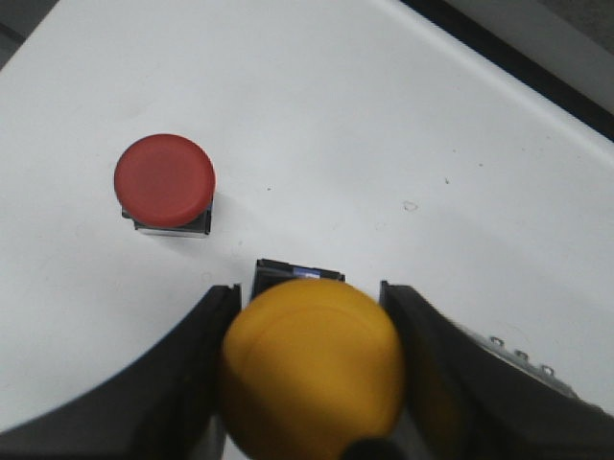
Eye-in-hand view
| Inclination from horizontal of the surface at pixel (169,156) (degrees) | 1 |
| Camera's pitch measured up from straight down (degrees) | 14 |
